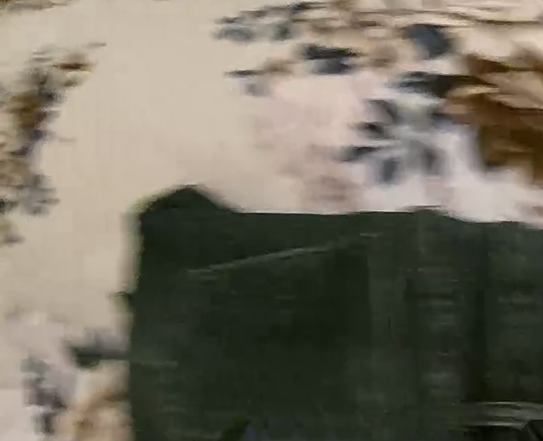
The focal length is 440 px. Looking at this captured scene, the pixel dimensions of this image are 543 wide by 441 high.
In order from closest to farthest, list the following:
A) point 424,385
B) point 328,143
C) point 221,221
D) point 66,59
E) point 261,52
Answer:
point 424,385 < point 221,221 < point 328,143 < point 261,52 < point 66,59

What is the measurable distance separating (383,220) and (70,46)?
407 millimetres

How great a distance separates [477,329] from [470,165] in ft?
0.409

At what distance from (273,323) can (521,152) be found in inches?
7.72

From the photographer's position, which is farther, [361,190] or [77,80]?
[77,80]

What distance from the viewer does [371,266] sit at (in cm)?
20.4

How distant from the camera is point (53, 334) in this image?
29.4cm

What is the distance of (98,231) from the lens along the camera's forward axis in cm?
30.0

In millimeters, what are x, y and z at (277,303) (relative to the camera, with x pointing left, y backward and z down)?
(-3, -213, 40)

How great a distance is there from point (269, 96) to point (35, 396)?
0.281 m

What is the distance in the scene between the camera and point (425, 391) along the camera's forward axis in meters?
0.173

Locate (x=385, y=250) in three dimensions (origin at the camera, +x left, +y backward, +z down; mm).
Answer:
(-55, -205, 14)

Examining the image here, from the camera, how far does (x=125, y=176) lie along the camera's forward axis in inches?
12.32

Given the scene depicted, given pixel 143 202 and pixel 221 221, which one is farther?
pixel 143 202

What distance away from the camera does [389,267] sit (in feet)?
0.658

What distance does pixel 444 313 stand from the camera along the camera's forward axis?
184 millimetres

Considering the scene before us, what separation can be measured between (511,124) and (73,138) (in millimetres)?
340

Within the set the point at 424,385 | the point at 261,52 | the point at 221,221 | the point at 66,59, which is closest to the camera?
the point at 424,385

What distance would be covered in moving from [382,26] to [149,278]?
26.2 centimetres

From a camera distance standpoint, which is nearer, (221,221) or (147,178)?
(221,221)

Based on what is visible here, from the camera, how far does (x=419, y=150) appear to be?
0.899ft

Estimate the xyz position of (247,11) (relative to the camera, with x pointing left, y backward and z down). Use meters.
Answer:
(0.032, -0.379, -0.195)

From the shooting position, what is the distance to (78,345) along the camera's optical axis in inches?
11.28
